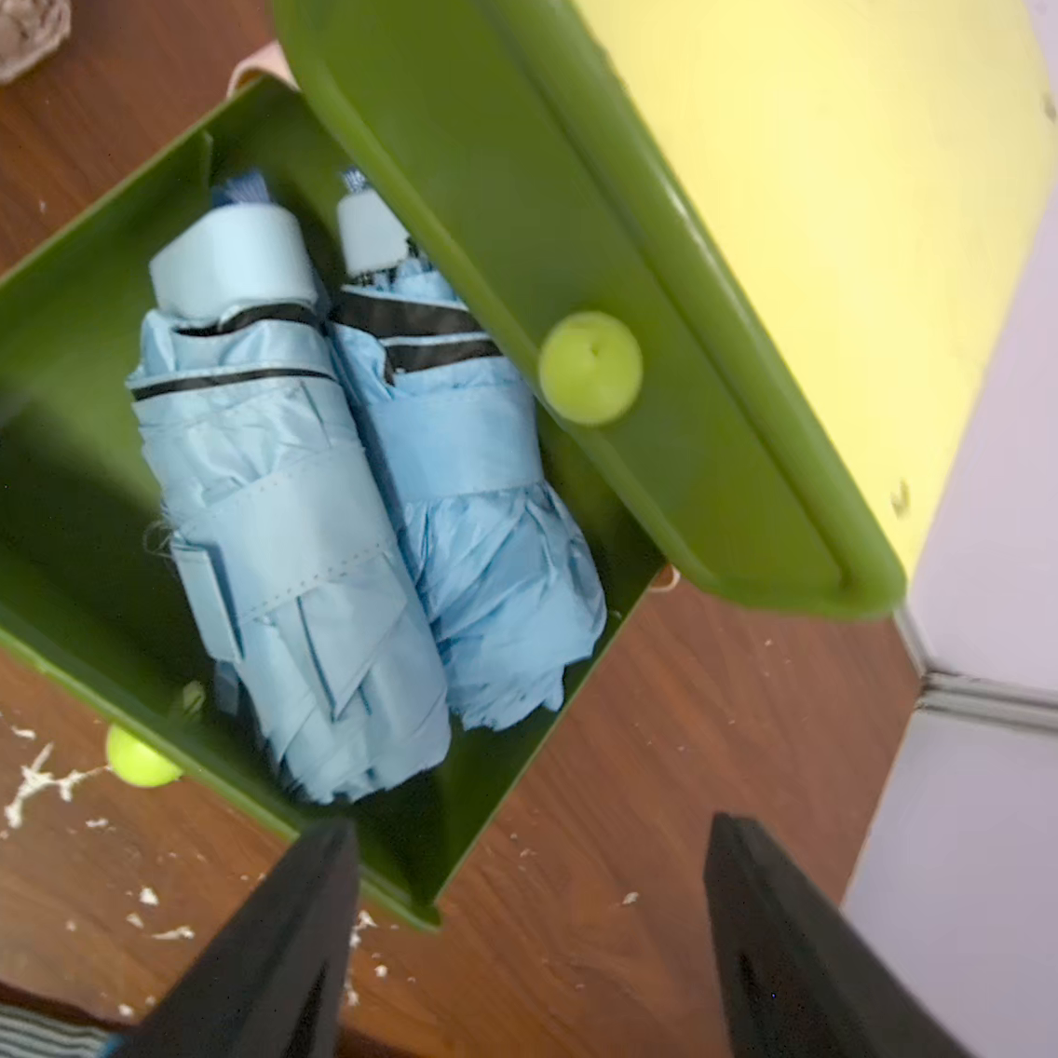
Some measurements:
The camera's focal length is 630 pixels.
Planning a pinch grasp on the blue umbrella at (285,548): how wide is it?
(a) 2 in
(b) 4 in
a
